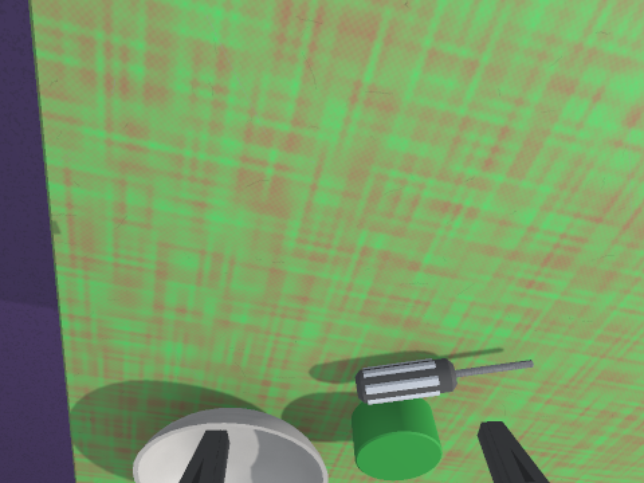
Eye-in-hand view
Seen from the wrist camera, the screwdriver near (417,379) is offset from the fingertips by 0.047m right.
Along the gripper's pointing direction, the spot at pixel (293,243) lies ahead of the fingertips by 0.099m.
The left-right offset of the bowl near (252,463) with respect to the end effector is 0.050m left.
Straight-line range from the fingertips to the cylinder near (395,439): 0.139m.
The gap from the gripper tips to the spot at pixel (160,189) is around 0.127m.
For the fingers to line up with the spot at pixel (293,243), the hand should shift 0.019m left.
